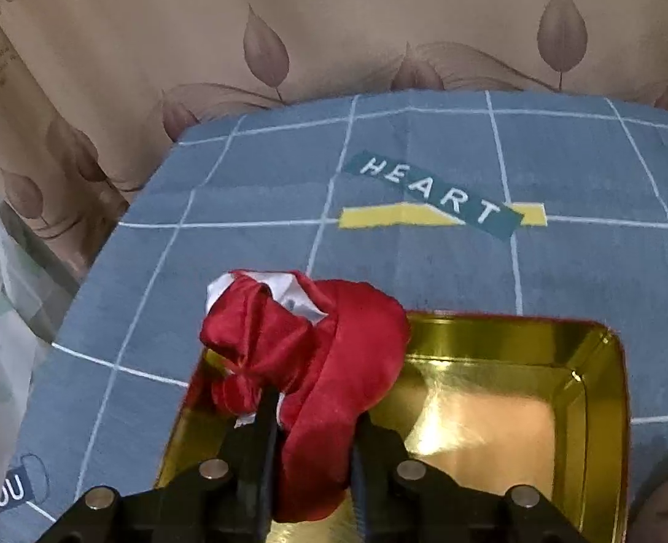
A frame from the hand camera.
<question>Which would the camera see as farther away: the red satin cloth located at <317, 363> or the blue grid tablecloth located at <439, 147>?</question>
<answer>blue grid tablecloth</answer>
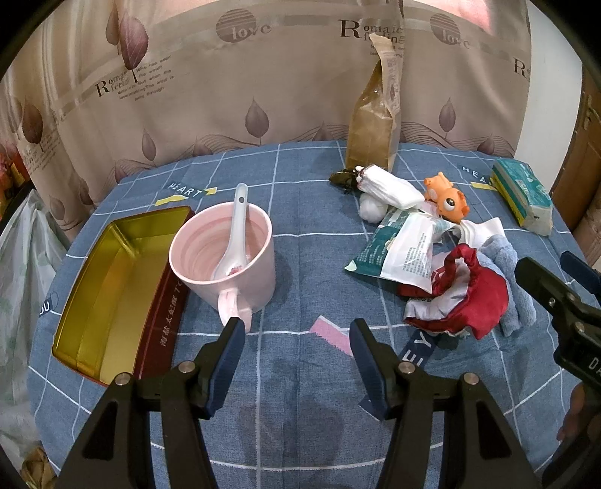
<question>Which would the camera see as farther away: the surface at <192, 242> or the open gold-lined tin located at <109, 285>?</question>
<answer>open gold-lined tin located at <109, 285></answer>
